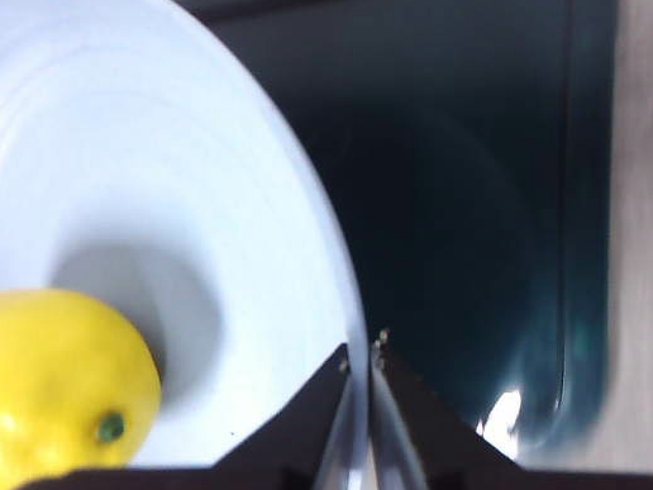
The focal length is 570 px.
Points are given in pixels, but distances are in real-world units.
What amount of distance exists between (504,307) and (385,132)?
0.074m

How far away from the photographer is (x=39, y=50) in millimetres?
171

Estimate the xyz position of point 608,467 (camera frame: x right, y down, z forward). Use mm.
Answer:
(89, 70, 175)

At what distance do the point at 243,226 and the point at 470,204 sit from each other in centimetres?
7.7

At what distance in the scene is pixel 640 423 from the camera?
0.558 ft

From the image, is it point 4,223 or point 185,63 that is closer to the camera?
point 185,63

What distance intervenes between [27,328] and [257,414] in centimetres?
7.0

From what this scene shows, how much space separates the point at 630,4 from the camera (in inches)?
6.55

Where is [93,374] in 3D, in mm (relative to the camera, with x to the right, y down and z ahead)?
(-66, 37, 167)

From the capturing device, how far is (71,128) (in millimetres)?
181

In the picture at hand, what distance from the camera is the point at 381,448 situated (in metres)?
0.108

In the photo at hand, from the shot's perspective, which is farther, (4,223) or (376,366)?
(4,223)

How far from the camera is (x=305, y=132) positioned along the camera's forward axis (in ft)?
0.719

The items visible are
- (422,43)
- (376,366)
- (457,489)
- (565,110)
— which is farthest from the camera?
(422,43)

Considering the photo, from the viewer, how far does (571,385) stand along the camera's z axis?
177mm

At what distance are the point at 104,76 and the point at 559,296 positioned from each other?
5.95 inches

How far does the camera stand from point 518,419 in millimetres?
186
